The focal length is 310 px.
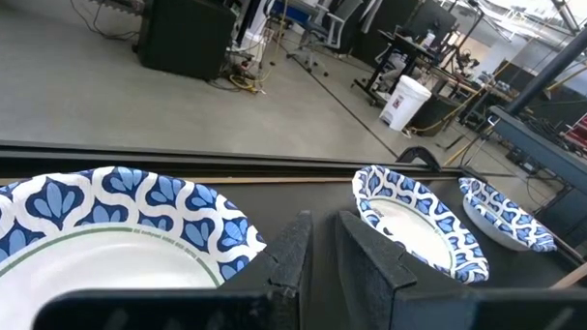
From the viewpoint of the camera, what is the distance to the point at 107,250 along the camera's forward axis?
0.219m

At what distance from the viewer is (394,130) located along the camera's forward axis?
3.589 m

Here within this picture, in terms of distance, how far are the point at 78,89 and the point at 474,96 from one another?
4196 mm

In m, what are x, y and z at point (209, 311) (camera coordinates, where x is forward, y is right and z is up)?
(0.035, -0.009, -0.016)

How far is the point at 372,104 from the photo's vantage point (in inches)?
157.87

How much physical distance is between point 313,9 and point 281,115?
1.681 m

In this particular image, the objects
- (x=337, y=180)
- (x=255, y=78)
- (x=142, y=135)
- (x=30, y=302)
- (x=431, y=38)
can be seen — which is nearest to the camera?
(x=30, y=302)

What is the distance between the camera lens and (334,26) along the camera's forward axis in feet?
11.650

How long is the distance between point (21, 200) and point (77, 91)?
1762mm

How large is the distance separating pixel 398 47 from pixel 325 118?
4.674ft

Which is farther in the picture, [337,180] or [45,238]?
[337,180]

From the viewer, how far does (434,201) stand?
442 millimetres

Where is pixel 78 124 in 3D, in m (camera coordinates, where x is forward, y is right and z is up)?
(1.423, -0.975, 0.184)

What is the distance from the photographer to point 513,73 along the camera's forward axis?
3.994 meters

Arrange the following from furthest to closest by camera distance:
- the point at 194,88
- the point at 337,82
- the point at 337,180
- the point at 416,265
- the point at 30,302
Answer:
the point at 337,82, the point at 194,88, the point at 337,180, the point at 30,302, the point at 416,265

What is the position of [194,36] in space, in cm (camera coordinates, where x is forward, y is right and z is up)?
(214.3, -67.2, 87.6)

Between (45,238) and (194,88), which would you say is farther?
(194,88)

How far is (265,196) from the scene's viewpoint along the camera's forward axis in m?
0.346

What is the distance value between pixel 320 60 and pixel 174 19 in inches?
113.95

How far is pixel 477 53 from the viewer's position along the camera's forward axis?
14.306 ft

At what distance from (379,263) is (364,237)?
0.014 metres

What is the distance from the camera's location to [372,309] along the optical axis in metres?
0.071

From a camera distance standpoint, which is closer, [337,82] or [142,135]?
[142,135]
